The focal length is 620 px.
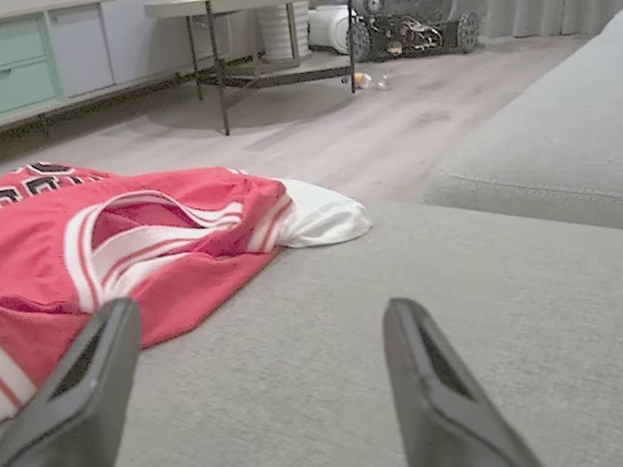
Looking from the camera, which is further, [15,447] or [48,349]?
[48,349]

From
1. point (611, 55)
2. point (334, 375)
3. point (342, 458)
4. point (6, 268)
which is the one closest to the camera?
point (342, 458)

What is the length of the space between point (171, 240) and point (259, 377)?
0.446ft

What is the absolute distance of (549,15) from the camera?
11.562 ft

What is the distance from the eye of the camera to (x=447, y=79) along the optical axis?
2.73 m

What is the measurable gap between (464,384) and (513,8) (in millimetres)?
3876

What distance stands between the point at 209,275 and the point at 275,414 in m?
0.12

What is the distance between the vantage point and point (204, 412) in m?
0.28

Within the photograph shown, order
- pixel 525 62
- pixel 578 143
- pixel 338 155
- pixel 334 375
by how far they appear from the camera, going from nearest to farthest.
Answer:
pixel 334 375, pixel 578 143, pixel 338 155, pixel 525 62

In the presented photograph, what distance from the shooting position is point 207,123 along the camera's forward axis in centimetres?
242.5

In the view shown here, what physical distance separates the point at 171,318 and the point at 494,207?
420 mm

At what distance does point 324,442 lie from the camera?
260mm

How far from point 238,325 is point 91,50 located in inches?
90.12

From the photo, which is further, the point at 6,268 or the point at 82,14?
the point at 82,14

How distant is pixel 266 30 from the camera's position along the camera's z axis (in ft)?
11.62

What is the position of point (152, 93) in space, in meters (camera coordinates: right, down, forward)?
(-0.789, -0.692, 3.052)

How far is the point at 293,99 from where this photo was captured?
2659mm

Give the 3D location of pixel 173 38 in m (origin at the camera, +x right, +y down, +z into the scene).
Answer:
(-0.599, -0.845, 2.692)

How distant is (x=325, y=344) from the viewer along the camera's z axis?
322 mm

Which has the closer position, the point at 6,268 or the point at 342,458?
the point at 342,458

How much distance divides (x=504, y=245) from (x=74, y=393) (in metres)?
0.38

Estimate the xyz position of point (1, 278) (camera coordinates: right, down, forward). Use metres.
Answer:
(-0.179, 0.026, 0.343)

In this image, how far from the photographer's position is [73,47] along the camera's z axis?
89.81 inches
